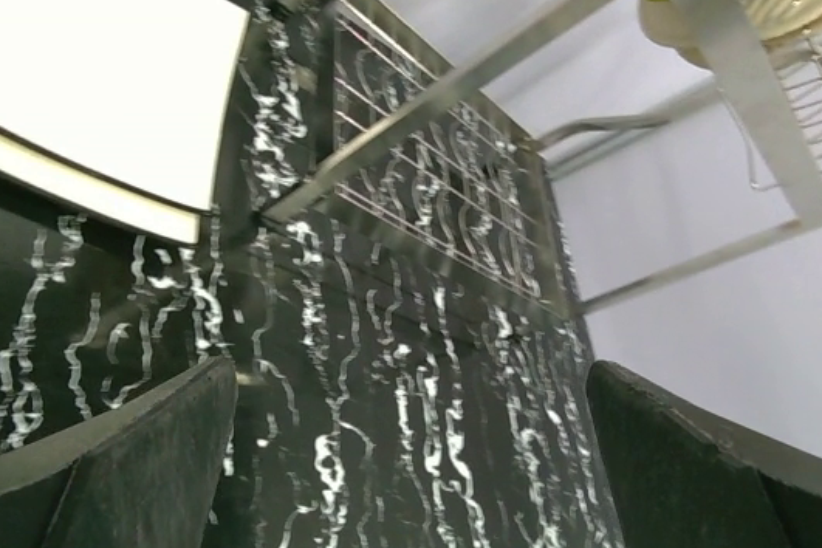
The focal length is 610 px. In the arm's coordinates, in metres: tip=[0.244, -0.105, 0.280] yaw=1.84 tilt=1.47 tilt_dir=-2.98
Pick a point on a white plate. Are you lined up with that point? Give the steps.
White plate: pixel (64, 54)
Where the gripper would land if it went straight down: (16, 514)
Offset right in the picture ≈ -0.072 m, ignoring height (the point only appears right of the landing spot because of the viewpoint)
Offset up in the picture ≈ 0.265 m
Picture right, in the arm's axes = (cos(yaw), sin(yaw)) = (cos(1.84), sin(1.84)) = (-0.266, 0.964)
Picture up, in the arm's axes = (-sin(yaw), cos(yaw)) = (-0.964, -0.266)
Move = offset right × picture right + offset up × picture up = -0.072 × (-0.266, 0.964) + 0.265 × (-0.964, -0.266) = (-0.236, -0.140) m
New position = tip + move = (0.244, -0.105) + (-0.236, -0.140) = (0.008, -0.245) m
Distance to move = √((-0.236)² + (-0.140)²) = 0.274 m
Lined up (within 0.02 m)? 0.274 ≥ 0.02, so no
